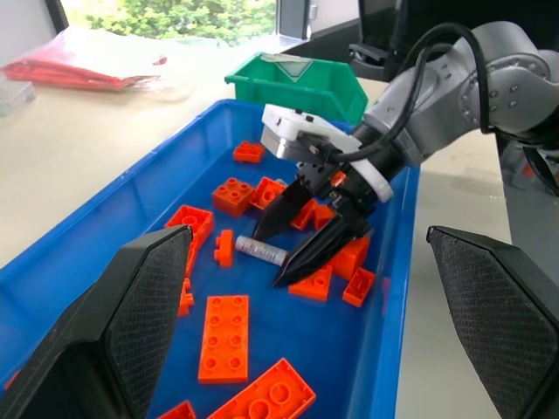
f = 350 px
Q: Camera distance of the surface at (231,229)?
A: around 0.305 m
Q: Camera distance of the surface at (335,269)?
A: around 0.266 m
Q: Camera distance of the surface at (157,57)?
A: around 0.611 m
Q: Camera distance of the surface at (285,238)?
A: around 0.297 m
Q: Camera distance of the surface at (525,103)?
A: around 0.222 m
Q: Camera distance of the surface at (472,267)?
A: around 0.081 m
